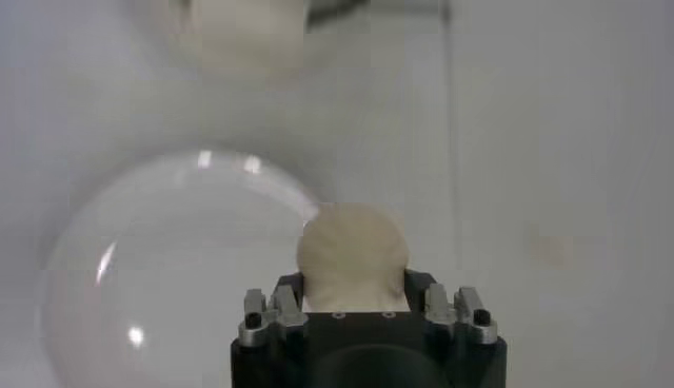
[INFO] sensor-to-plate at column 158, row 285 distance (inches): 15
[INFO] distance camera to the surface at column 556, row 310 (inches): 22
[INFO] depth to the surface at column 464, row 76 (inches): 22
[INFO] lens-to-surface at column 524, row 155 distance (inches): 23
[INFO] the surface at column 152, row 116 distance to camera (inches): 15
[INFO] depth reading for the surface at column 58, row 157 (inches): 14
[INFO] nearer to lens (the surface at column 226, row 183 / the surface at column 592, row 313): surface at column 226, row 183
[INFO] estimated 3D distance, the surface at column 556, row 310 to the plate at column 158, row 285 (inches): 23
